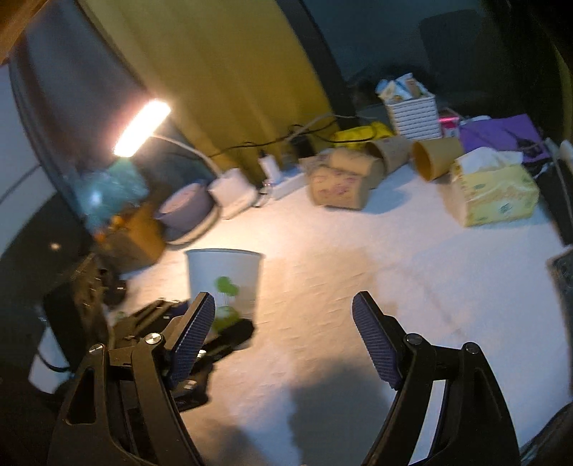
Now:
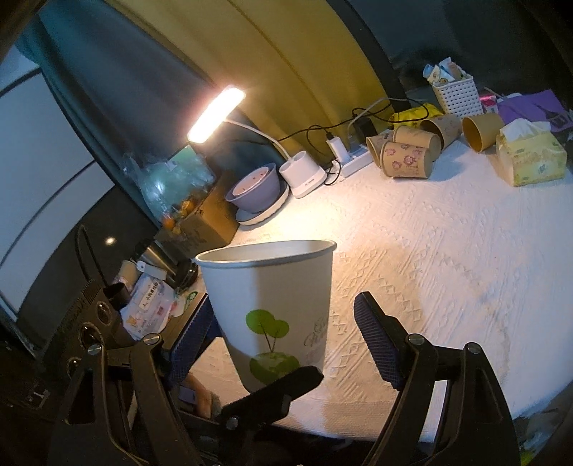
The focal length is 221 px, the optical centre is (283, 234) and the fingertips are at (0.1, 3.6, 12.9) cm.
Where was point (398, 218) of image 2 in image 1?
[318, 258]
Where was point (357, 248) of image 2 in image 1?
[269, 289]
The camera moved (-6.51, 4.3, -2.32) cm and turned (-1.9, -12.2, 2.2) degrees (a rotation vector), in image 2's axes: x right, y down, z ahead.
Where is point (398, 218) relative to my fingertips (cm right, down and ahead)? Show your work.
Same point in image 1: (318, 258)
Lens distortion: large, but it has little effect on this depth
Corrected for the turn = (318, 258) rotated by (1.9, 12.2, -2.2) degrees = (369, 249)
Shift in y = 249 − 218 = 31 px
Pixels from centre = 249 − 234 = 15 px
Depth = (focal length × move down − pixels from centre × move ahead) / shift = (221 × 4.3 − 15 × (-2.32)) / 31 = (950.3 − (-34.8)) / 31 = 985.1 / 31 = 31.8 cm
Right of the camera ≈ 18.4 cm
Down from the camera ≈ -2.5 cm
From the fingertips = (right, down, depth) − fingertips = (18.4, -2.5, 31.8) − (0.1, 3.6, 12.9) = (18.3, -6.1, 18.9) cm
If I closed now, would that point be between the fingertips? no
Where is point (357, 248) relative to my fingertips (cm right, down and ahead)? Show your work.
Same point in image 1: (269, 289)
Lens distortion: too large to triangulate
Depth by eye ≈ 32.3 cm
Right of the camera ≈ 11.2 cm
Down from the camera ≈ 2.2 cm
From the fingertips = (right, down, depth) − fingertips = (11.2, 2.2, 32.3) − (0.1, 3.6, 12.9) = (11.1, -1.4, 19.4) cm
If I closed now, would that point be between the fingertips? no
